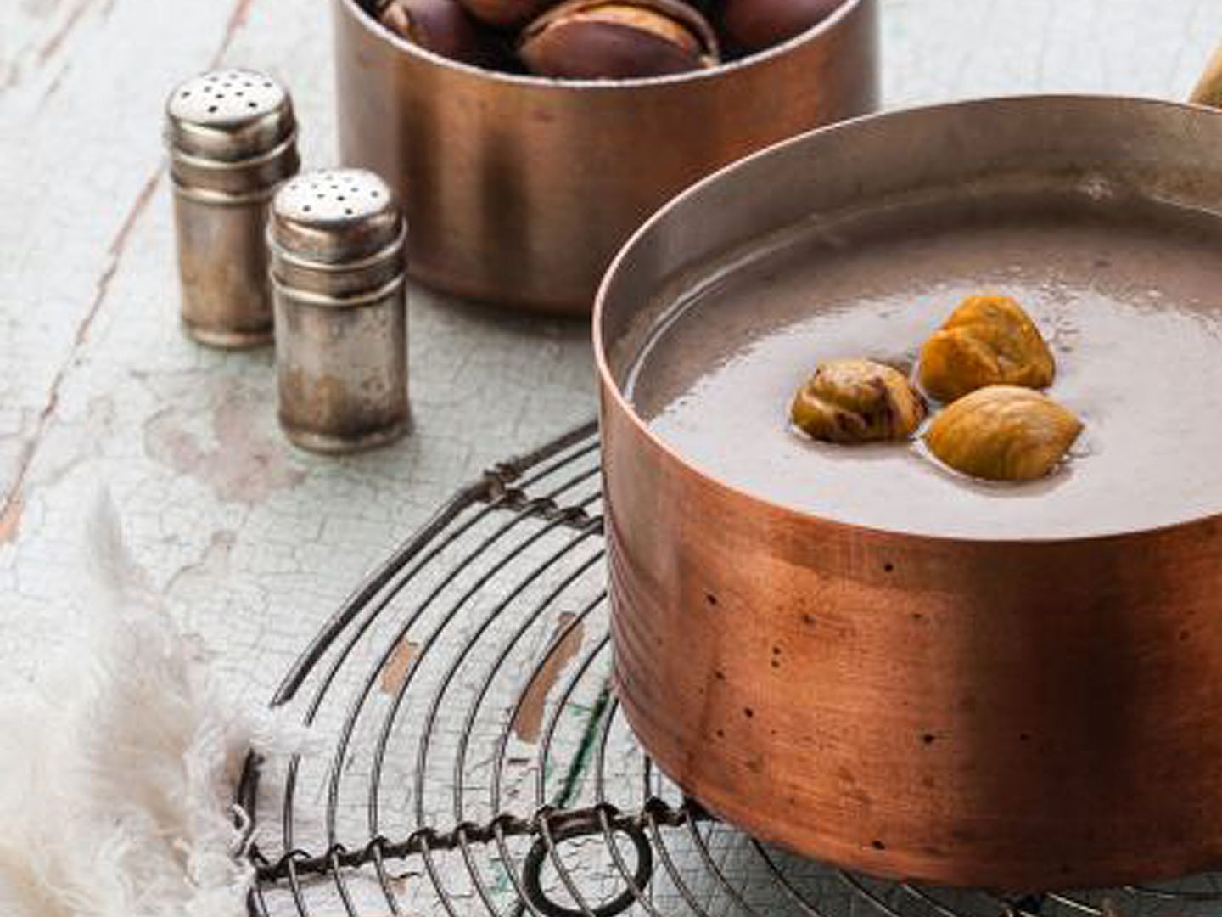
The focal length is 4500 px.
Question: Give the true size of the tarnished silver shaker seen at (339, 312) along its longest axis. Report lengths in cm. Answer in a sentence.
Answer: The physical length of the tarnished silver shaker seen at (339, 312) comes to roughly 6.3 cm.

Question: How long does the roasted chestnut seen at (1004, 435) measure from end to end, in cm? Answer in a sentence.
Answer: Based on the photo, the length of the roasted chestnut seen at (1004, 435) is estimated at 2.8 cm.

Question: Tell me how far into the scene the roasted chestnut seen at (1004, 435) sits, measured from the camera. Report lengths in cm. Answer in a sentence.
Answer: From the lens, the roasted chestnut seen at (1004, 435) is about 82.2 cm away.

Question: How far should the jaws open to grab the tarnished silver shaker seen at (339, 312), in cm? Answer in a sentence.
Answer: Width-wise, the tarnished silver shaker seen at (339, 312) comes in at 2.9 cm.

